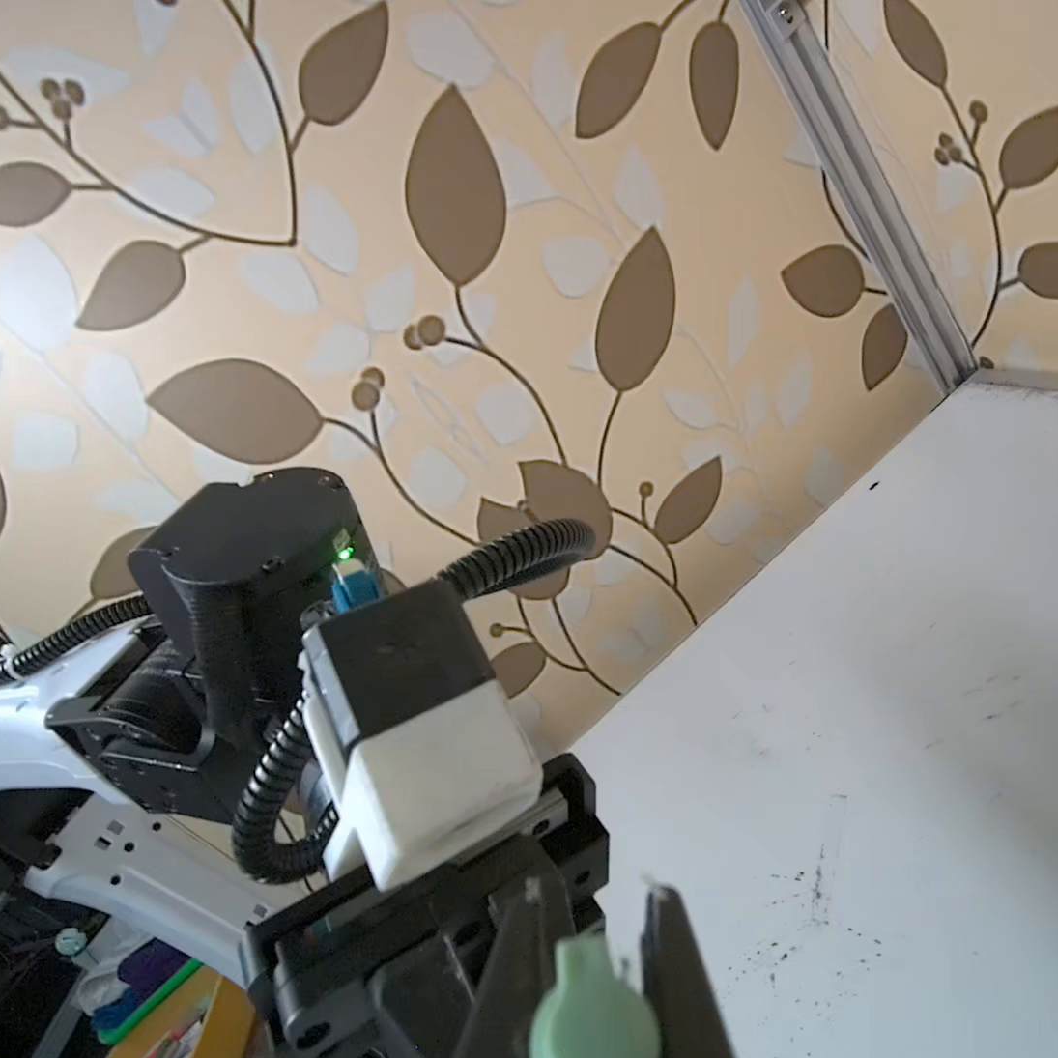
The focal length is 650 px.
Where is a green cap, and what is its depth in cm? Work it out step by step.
Position in the image: (594, 1052)
Opposite edges: (531, 1031), (658, 1031)
Apparent size = 658 - 531 = 127 px
Physical size ≈ 1.3 cm
Depth = focal length * physical size / apparent size = 650 * 1.3 / 127 = 6.7 cm
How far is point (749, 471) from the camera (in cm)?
76.8
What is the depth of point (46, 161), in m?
0.556
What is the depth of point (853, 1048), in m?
0.356
